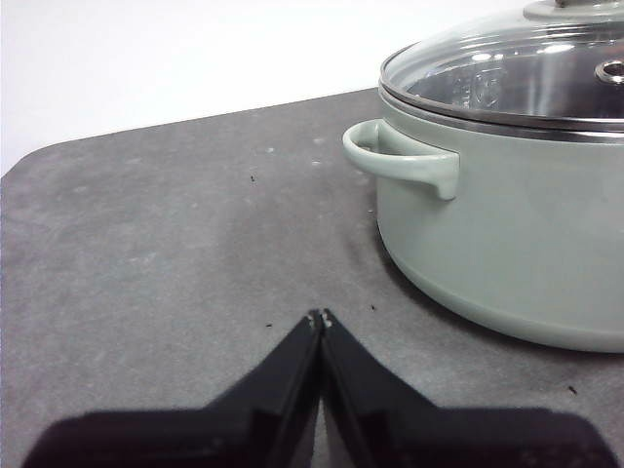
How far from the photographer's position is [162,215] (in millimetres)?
460

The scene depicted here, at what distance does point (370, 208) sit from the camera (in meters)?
0.42

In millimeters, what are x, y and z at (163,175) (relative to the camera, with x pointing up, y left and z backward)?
(75, 195, -555)

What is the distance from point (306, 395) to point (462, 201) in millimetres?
157

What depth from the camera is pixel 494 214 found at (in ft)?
0.71

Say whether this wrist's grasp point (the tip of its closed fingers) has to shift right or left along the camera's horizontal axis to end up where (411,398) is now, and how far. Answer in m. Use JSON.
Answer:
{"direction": "right", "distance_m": 0.017}

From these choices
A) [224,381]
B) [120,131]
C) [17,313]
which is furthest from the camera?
[120,131]

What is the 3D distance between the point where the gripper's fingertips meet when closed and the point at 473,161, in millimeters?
125

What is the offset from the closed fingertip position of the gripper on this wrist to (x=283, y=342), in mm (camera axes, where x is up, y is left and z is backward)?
(1, 9, 26)

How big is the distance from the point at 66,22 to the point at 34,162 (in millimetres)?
209

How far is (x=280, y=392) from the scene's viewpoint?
0.08 metres

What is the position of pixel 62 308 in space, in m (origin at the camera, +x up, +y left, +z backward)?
(-0.058, 0.199, -0.346)

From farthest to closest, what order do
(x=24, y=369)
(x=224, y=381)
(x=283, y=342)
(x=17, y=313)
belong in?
1. (x=17, y=313)
2. (x=24, y=369)
3. (x=224, y=381)
4. (x=283, y=342)

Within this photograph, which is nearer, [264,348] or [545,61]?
[264,348]

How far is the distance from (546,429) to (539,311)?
0.651ft

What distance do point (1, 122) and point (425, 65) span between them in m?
0.67

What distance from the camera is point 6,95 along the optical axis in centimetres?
67.0

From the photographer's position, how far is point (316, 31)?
722 mm

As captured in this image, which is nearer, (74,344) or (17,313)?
(74,344)

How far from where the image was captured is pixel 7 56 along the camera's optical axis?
646 mm

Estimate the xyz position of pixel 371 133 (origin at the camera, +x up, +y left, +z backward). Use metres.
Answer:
(0.060, -0.031, -0.263)

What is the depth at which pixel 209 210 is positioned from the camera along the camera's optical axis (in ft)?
1.50

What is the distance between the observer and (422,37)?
2.491 feet

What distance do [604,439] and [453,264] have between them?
0.354ft

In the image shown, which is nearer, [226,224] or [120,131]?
[226,224]

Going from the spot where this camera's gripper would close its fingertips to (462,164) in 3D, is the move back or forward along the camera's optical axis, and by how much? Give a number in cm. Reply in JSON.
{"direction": "forward", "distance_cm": 8.4}

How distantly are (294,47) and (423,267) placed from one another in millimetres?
567
